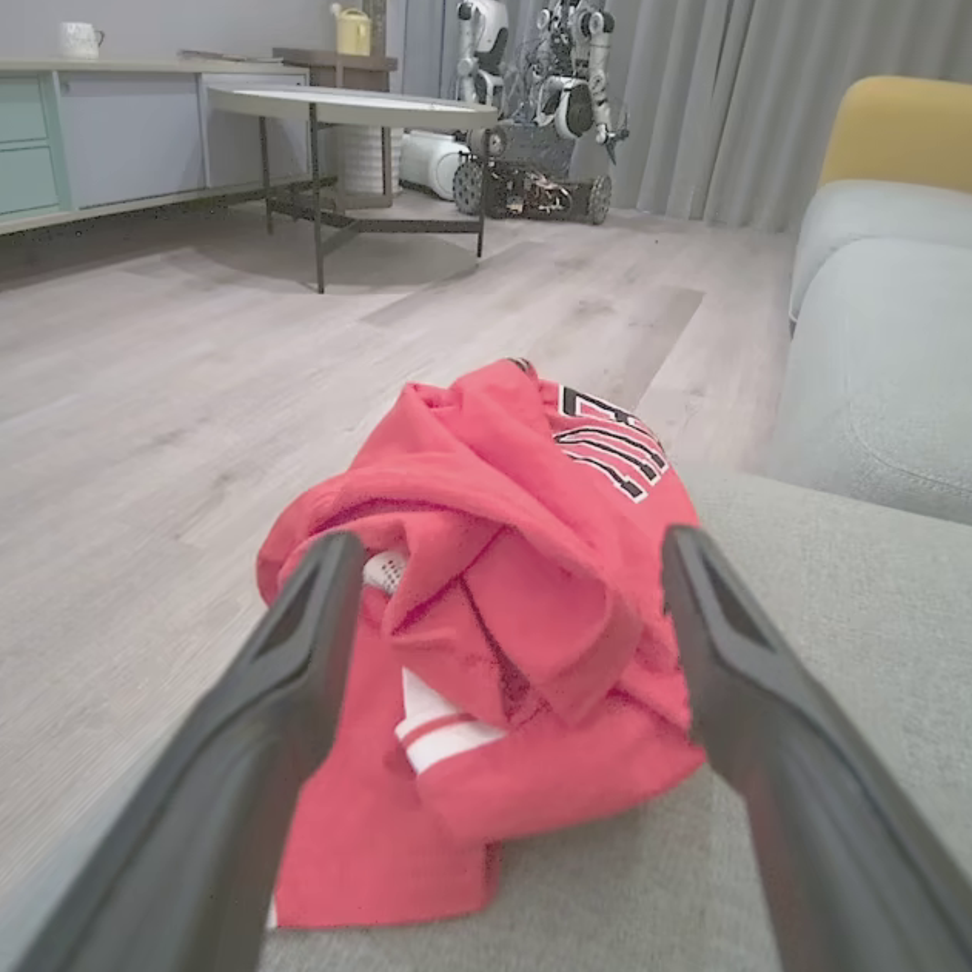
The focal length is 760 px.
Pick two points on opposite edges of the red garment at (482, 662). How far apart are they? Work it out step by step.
Real size ≈ 17.3 cm
Edges: (467, 375), (495, 884)
Size in the image = √((495 - 467)² + (884 - 375)²) = 510 px
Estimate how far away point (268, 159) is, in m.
2.50
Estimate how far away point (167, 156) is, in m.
2.10
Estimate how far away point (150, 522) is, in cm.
102.9
